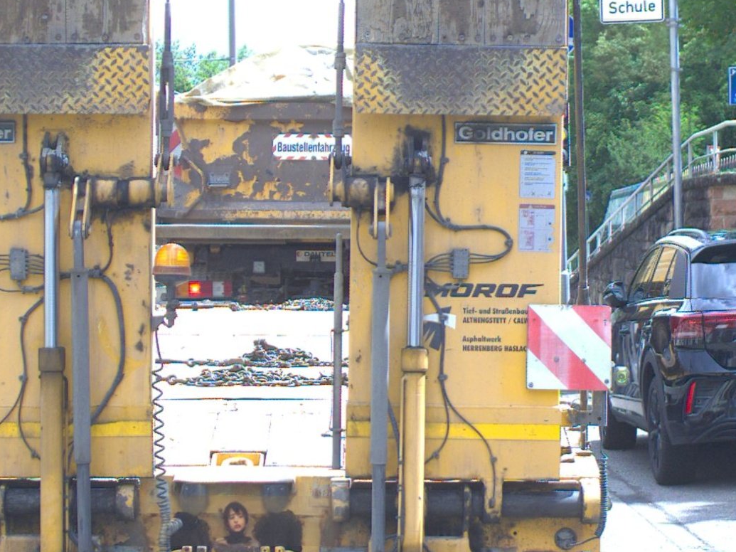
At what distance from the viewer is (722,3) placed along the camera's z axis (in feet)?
82.7

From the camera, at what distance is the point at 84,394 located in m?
8.18

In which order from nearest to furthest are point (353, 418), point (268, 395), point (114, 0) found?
point (114, 0)
point (353, 418)
point (268, 395)

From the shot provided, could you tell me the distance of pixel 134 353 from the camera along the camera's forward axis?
8172 mm

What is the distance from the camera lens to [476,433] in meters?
8.25

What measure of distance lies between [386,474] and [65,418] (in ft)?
3.60

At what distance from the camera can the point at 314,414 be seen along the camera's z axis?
366 inches

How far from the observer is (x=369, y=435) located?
326 inches

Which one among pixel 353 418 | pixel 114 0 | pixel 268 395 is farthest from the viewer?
pixel 268 395

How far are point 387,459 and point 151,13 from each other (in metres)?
1.66

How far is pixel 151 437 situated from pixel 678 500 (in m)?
6.74

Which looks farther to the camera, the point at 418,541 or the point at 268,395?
the point at 268,395

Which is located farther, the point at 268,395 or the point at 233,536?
the point at 268,395

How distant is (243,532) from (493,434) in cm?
97

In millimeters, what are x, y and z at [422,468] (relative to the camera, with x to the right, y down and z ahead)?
(180, 638, 8154)

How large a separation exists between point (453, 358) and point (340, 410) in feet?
4.68

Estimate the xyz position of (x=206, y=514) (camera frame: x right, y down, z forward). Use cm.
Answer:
(-56, 83, 849)

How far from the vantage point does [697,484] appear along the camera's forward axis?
48.6ft

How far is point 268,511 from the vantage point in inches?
331

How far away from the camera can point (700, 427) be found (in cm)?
1436

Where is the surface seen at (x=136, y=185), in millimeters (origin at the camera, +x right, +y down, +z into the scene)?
(-781, -305, 8231)

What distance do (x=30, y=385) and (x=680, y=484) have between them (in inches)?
295
